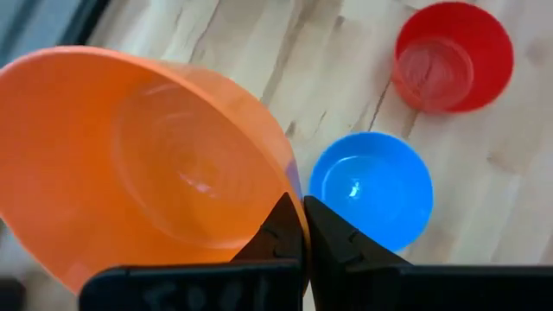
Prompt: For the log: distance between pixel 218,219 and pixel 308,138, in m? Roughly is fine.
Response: 0.20 m

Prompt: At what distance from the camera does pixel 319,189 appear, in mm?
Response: 296 mm

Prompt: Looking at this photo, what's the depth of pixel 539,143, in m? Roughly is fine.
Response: 0.31 m

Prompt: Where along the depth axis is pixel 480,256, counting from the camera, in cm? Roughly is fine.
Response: 30 cm

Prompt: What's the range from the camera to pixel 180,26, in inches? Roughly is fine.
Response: 13 in

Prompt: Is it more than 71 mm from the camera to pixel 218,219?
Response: Yep

